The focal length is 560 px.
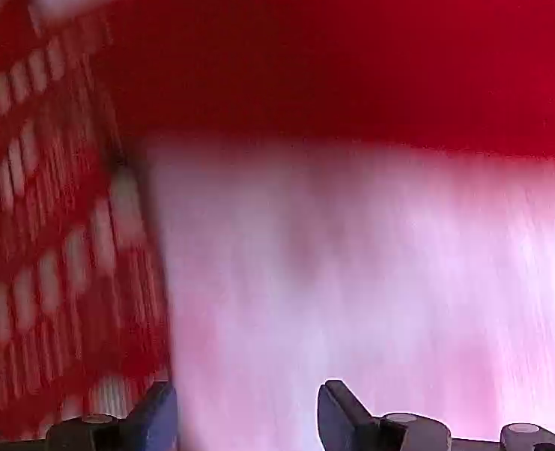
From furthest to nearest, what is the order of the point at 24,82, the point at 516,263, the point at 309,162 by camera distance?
the point at 24,82
the point at 309,162
the point at 516,263

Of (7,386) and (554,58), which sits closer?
(554,58)

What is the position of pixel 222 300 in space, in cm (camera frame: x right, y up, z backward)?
(-2.2, -3.0, -22.3)

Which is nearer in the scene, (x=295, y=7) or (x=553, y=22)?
(x=553, y=22)

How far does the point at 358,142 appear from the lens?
0.732ft

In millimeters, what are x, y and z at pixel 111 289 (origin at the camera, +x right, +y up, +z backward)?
(-78, -30, -252)

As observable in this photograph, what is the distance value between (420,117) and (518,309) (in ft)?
0.286

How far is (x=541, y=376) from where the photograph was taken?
152 millimetres

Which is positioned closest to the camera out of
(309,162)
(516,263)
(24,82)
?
(516,263)

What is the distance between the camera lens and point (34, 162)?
32.3 cm

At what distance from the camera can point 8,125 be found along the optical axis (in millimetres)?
356

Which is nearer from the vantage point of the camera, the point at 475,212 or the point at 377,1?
the point at 475,212

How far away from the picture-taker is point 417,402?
16.8 cm

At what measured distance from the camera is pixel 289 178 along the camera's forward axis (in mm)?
231

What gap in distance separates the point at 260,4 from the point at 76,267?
0.554 feet

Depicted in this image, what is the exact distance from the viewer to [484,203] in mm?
186

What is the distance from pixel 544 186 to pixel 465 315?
54mm

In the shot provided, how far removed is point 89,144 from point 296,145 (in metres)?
0.132

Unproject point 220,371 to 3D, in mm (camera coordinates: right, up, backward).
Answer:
(-22, -57, -210)

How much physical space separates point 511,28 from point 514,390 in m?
0.148

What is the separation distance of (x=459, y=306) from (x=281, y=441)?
0.078 m

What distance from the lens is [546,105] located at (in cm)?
19.2

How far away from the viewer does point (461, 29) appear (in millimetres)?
222
